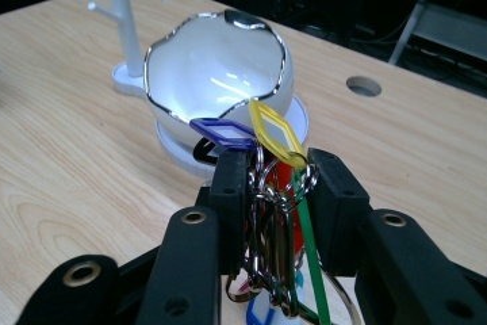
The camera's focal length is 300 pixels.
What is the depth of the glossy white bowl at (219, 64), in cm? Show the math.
Actual span: about 12.4 cm
Opposite edges: (148, 97), (286, 48)
Apparent span = sqrt((286 - 148)^2 + (97 - 48)^2) = 146 px
Depth = focal length * actual span / apparent span = 300 * 12.4 / 146 = 25.5 cm
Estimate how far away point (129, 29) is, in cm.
32.0
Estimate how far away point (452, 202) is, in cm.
28.8
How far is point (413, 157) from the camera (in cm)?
32.5
